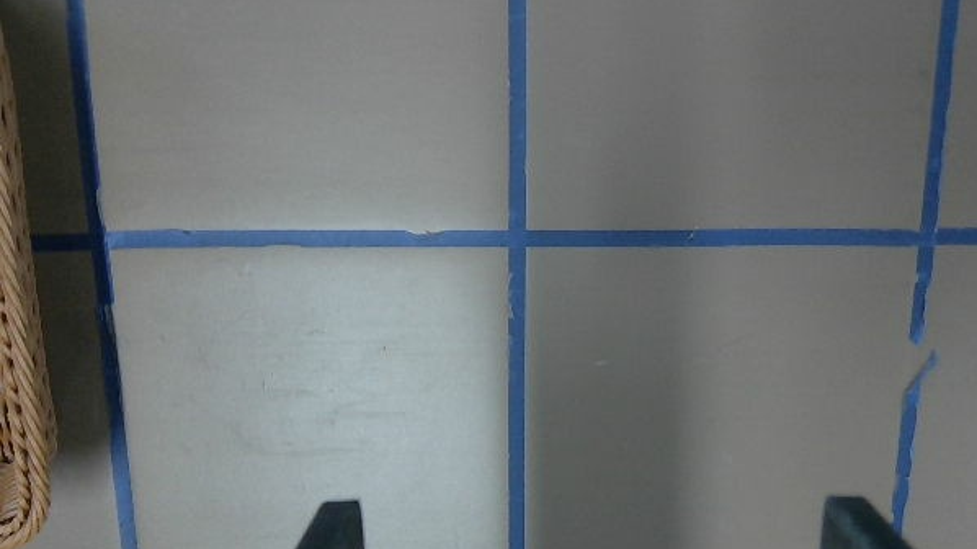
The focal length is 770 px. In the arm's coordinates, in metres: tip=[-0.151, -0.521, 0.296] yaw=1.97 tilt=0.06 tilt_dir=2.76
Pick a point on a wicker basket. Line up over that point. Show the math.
Wicker basket: pixel (26, 410)
Going straight down, the gripper lands at: (545, 315)
Gap right in the picture ≈ -0.266 m
Gap up in the picture ≈ -0.036 m
Picture right, in the arm's axes = (cos(yaw), sin(yaw)) = (cos(1.97), sin(1.97)) = (-0.389, 0.921)
Picture up, in the arm's axes = (-sin(yaw), cos(yaw)) = (-0.921, -0.389)
Move = gap right · picture right + gap up · picture up = -0.266 · (-0.389, 0.921) + (-0.036) · (-0.921, -0.389) = (0.137, -0.231) m
Target = tip + move = (-0.151, -0.521) + (0.137, -0.231) = (-0.014, -0.752) m
Distance to move = √(0.137² + (-0.231)²) = 0.269 m
Lined up before the move (within 0.02 m)? 0.269 ≥ 0.02, so no
